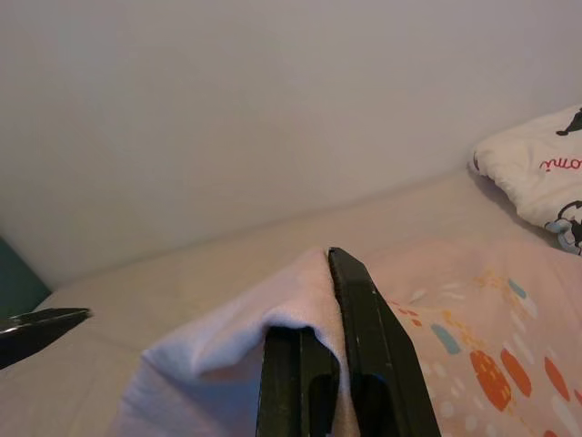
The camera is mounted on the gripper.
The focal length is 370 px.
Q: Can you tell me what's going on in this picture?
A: A black gripper is holding up part of a pale cloth over what looks like a bed, with a pink patterned fabric and a white printed pillow-like item near a plain wall.
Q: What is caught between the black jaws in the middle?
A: A pale, pinkish cloth is between the jaws.
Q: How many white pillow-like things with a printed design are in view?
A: Just one.
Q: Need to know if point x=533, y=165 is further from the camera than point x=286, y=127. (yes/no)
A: no
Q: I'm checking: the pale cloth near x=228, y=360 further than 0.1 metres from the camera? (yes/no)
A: no
